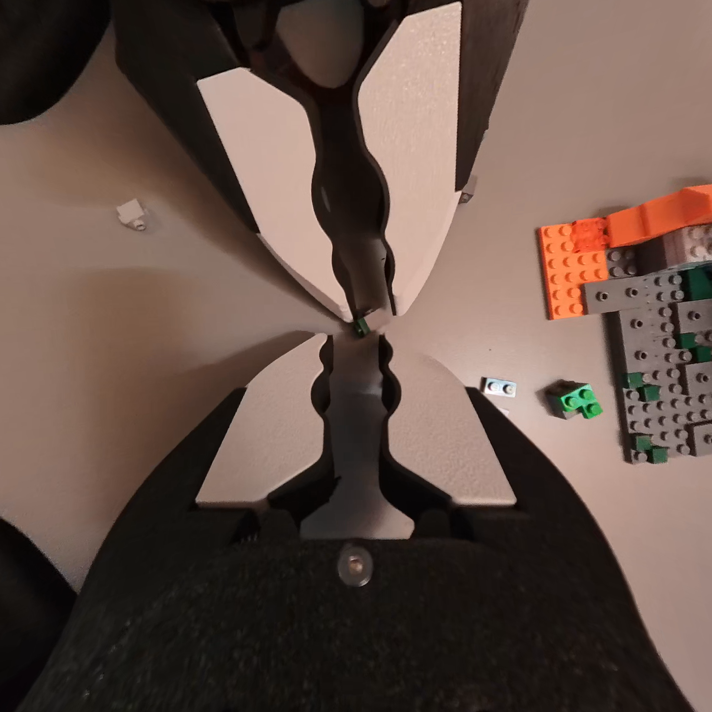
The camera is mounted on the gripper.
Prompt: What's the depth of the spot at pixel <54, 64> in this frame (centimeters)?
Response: 13.2 centimeters

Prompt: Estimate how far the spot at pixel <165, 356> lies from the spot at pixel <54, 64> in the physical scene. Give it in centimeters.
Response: 13.6 centimeters

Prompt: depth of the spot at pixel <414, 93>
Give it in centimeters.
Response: 7.8 centimeters

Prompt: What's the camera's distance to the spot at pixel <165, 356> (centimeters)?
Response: 14.4 centimeters

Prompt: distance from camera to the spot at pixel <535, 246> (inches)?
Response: 6.2 inches

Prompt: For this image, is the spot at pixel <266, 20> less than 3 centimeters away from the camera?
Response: No

